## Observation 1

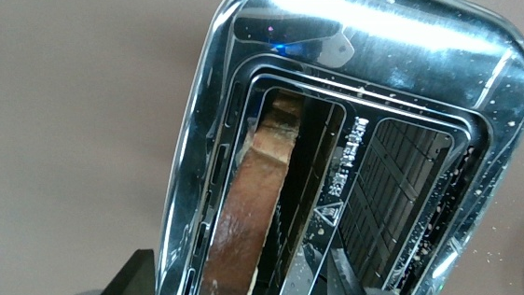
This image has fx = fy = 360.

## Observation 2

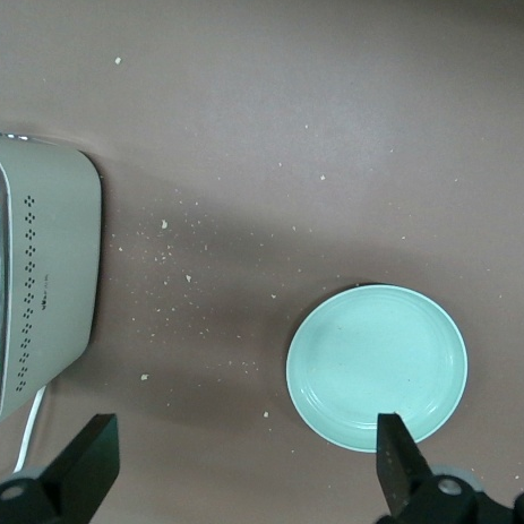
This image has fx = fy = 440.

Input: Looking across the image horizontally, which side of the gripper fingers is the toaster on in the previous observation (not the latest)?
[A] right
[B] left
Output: [A]
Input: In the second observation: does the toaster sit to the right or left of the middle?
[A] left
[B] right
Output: [A]
